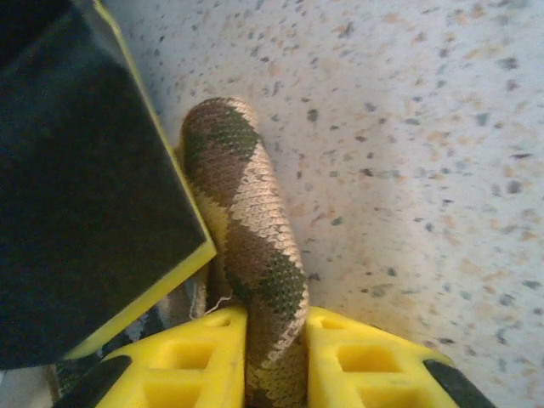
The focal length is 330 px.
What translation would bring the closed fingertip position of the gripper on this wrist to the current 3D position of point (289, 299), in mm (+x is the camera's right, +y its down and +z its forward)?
(3, -11, -14)

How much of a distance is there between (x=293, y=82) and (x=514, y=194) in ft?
0.207

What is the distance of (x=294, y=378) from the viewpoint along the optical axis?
3.06 inches

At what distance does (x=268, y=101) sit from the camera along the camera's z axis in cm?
10.2

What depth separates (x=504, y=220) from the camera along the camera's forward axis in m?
0.071

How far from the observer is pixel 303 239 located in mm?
95

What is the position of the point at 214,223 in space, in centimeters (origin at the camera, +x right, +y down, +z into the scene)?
(-1.5, 0.5, 8.5)

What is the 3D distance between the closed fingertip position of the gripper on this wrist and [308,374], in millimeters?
19

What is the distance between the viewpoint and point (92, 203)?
0.130 feet

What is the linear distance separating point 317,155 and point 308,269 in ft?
0.107

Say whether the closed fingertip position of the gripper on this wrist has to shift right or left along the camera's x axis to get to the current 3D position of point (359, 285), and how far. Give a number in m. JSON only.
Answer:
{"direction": "right", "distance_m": 0.022}

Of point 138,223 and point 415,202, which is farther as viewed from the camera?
point 415,202

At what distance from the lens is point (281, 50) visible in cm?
10.0

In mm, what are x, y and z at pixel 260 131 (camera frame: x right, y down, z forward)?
(-4, -23, 103)

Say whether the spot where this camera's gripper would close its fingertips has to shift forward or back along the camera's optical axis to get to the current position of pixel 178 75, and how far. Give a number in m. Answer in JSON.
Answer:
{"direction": "forward", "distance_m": 0.029}

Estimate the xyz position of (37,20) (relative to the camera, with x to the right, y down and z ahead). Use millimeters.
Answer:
(-23, -18, 32)

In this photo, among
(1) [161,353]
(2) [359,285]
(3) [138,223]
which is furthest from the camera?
(2) [359,285]

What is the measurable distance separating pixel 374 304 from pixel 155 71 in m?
0.114

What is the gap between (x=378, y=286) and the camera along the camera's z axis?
0.277ft

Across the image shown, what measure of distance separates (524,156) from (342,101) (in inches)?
1.73

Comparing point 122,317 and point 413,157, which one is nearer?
point 122,317

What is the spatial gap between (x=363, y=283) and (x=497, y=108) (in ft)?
0.168

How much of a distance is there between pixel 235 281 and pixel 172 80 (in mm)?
82

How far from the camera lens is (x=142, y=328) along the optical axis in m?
0.115

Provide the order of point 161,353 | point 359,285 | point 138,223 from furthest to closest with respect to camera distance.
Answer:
point 359,285
point 161,353
point 138,223

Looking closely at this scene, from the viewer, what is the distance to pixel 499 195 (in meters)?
0.072
